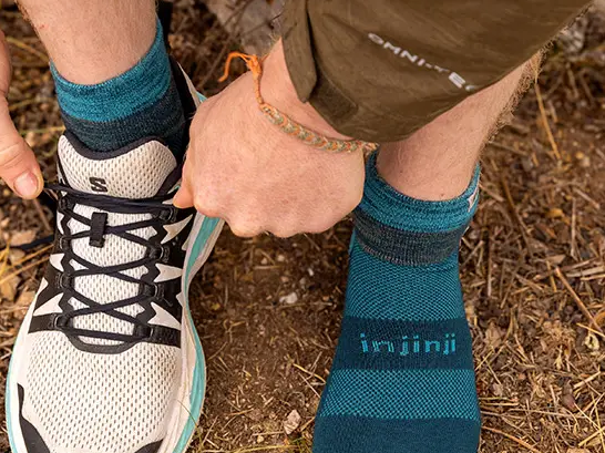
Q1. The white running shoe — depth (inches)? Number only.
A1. 23.1

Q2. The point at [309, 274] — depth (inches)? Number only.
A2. 26.3

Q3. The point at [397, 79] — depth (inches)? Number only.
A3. 16.6

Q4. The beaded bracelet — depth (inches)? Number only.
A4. 18.7

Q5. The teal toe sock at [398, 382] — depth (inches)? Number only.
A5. 23.9

